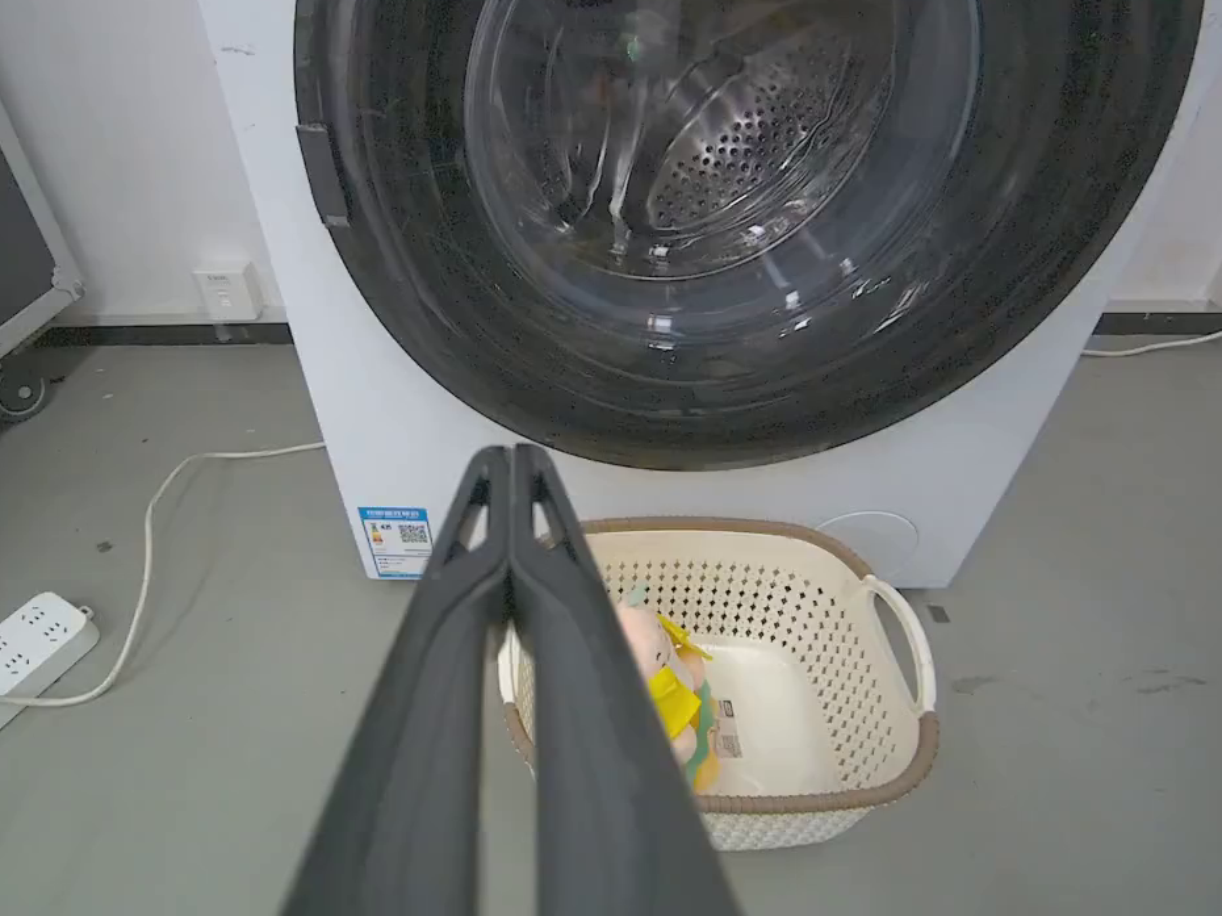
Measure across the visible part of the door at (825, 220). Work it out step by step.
Actual size: about 48.2 cm
Endpoints: (322, 220), (1122, 220)
Size in the image = 1122 - 322 = 800 px
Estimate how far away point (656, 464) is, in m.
0.509
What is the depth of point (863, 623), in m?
0.518
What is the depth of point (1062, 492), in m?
0.786
